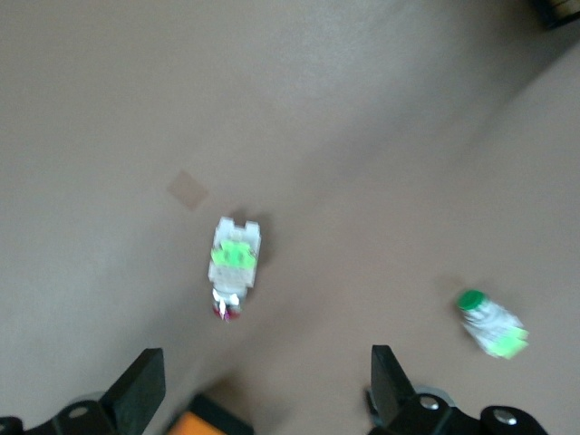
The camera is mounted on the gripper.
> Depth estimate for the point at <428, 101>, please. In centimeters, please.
30.4 centimeters
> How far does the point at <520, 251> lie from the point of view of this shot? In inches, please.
13.3 inches
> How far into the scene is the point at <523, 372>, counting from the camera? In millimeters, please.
367 millimeters
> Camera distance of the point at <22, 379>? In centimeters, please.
32.5 centimeters
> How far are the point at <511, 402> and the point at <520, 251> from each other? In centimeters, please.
16.9 centimeters
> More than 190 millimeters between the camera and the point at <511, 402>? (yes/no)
yes
